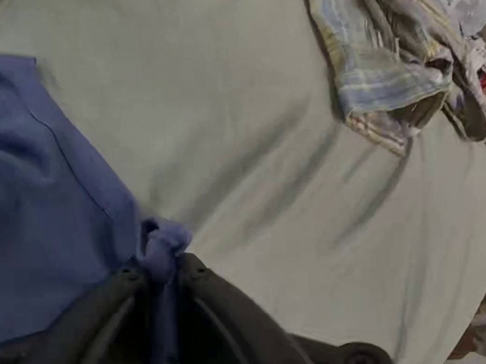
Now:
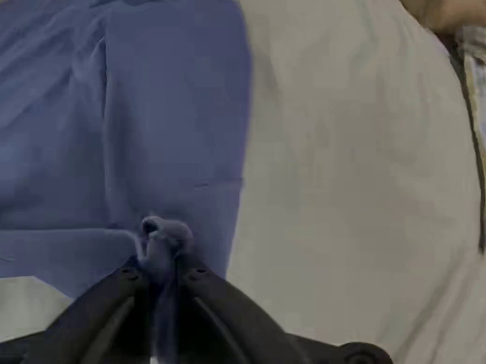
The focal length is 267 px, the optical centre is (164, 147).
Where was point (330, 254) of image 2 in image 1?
[69, 91]
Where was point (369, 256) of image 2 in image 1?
[122, 94]
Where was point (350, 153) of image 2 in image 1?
[114, 21]
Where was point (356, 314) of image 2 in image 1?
[103, 152]
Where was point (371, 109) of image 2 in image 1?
out of view
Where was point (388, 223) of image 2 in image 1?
[153, 67]
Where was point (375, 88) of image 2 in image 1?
out of view
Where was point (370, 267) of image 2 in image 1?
[122, 103]
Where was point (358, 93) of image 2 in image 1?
out of view
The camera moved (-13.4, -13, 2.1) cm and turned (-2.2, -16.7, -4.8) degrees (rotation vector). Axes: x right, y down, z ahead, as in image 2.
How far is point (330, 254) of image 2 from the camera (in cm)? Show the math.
In image 1: (69, 91)
Lens distortion: too large to triangulate
Depth ≈ 16.5 cm
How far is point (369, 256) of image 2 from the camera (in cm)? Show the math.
In image 1: (122, 94)
Lens distortion: too large to triangulate
Depth ≈ 15.8 cm
